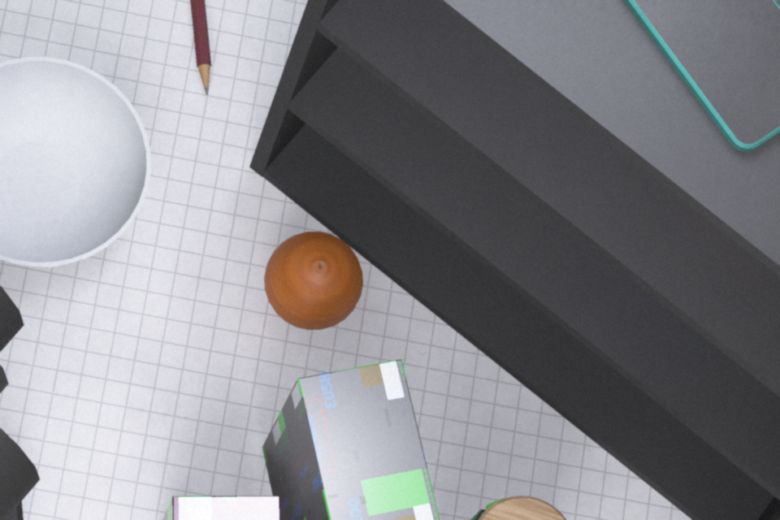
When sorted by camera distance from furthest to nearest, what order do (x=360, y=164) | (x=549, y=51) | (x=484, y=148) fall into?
(x=360, y=164) > (x=484, y=148) > (x=549, y=51)

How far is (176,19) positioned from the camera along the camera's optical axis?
77.37 inches

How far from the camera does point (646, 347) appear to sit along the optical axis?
178.8 cm

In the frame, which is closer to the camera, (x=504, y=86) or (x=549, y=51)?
(x=549, y=51)

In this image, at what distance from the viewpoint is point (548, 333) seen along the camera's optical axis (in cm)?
192.9

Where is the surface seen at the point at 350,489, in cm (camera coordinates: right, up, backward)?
(-2.4, -14.2, -168.9)

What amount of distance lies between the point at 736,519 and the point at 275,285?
1.190 ft

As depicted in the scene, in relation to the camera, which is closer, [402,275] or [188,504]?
[188,504]

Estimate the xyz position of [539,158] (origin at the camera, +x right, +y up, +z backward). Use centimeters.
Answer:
(9.1, 6.2, -166.3)

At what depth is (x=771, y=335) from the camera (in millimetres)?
1654

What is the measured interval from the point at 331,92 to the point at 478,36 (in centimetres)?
28.2

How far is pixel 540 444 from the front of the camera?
1916 mm

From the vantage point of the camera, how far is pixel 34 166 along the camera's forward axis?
1.91 metres

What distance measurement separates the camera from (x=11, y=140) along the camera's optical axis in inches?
75.33

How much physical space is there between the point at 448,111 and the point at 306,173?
28.9cm

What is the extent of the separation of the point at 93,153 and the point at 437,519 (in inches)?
15.87

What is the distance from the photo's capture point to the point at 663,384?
1.78 meters

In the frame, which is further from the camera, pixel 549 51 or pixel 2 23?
pixel 2 23

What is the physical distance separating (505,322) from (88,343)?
0.29 metres

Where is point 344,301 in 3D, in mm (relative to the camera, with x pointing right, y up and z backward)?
(-31, -28, -1869)

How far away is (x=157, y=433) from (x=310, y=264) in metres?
0.16

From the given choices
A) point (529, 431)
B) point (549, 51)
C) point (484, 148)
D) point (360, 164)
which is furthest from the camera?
point (529, 431)

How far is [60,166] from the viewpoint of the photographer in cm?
191.4
